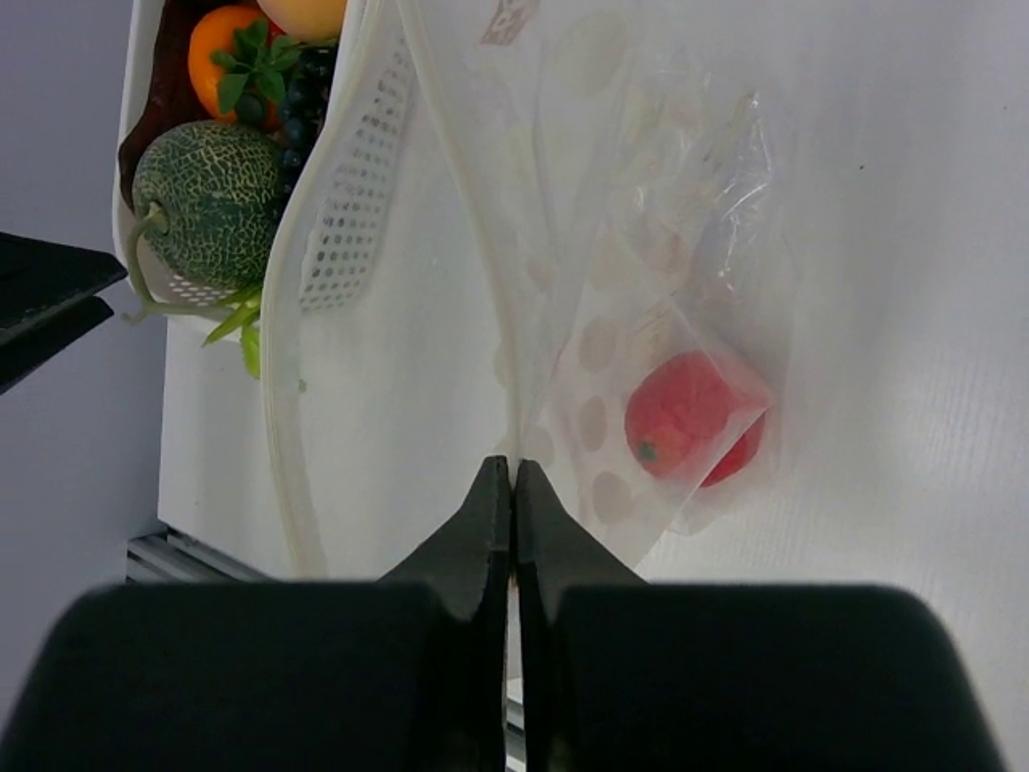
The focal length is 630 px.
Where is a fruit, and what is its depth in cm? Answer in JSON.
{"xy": [684, 406], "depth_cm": 34.8}
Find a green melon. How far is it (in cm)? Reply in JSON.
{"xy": [204, 180], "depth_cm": 40.8}
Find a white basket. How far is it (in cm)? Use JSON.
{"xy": [169, 288], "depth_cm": 49.5}
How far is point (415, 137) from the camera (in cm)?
45.1
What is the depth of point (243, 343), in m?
0.42
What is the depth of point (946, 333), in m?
0.30
